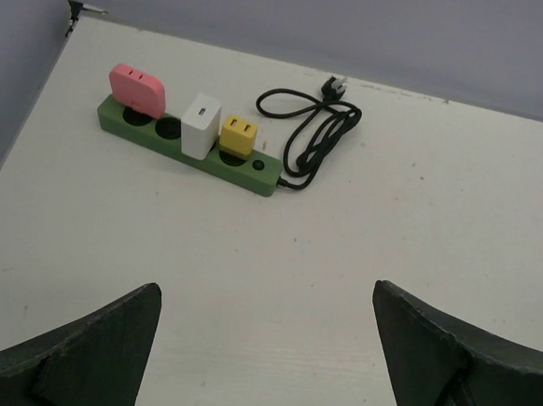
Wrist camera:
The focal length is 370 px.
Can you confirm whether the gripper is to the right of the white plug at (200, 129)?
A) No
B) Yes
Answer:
B
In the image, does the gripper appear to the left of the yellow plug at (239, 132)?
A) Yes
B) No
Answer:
B
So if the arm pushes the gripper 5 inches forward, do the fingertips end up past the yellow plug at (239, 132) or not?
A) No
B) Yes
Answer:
A
